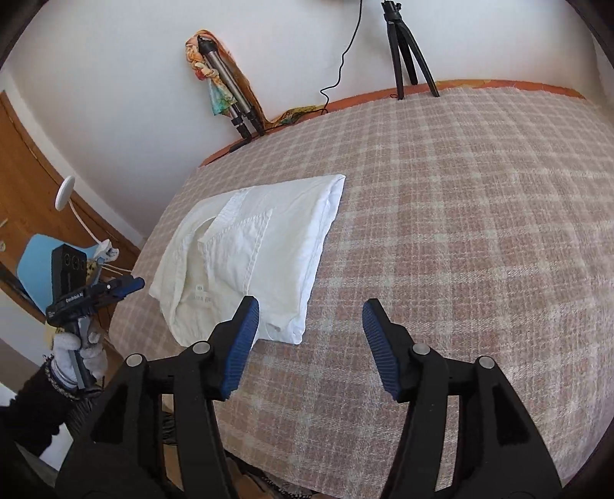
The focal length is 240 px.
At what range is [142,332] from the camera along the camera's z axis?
1.111 ft

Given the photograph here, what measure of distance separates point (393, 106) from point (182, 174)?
2.723 ft

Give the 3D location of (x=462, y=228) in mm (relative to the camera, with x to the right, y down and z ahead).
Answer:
(155, -15, 196)

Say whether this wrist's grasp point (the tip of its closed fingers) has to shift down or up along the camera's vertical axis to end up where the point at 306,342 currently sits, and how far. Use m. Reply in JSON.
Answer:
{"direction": "down", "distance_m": 0.053}

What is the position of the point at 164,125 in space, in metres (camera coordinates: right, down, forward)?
(-0.500, -0.413, 0.641)

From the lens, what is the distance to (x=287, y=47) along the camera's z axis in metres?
0.399

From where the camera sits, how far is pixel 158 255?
1.567ft

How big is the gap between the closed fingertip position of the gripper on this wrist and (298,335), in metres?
0.087

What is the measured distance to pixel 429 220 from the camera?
0.218 m

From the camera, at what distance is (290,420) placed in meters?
0.162

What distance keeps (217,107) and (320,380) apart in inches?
24.25

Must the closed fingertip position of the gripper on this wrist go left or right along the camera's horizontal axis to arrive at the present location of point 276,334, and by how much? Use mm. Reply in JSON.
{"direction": "left", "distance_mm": 29}

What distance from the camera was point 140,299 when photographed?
406 mm

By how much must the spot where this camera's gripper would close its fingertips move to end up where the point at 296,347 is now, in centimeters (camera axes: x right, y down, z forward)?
(-1.0, 6.0, 7.1)

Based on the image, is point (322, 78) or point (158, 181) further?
point (158, 181)

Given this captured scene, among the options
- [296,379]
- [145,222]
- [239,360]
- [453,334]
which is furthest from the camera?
[145,222]

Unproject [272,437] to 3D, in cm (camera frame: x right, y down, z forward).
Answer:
(-3.1, 17.8, 15.9)

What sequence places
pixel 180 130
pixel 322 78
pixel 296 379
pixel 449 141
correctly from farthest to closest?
pixel 180 130 → pixel 322 78 → pixel 449 141 → pixel 296 379

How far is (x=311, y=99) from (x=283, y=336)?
545 millimetres

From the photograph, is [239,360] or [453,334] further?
[453,334]

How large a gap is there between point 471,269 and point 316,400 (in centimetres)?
17.5

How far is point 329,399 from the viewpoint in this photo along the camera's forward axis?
0.161 m

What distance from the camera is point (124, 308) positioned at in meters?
0.427

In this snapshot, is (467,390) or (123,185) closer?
(467,390)

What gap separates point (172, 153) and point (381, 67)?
77.7 centimetres

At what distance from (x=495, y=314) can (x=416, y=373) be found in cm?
14.0

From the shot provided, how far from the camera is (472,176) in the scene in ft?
0.730
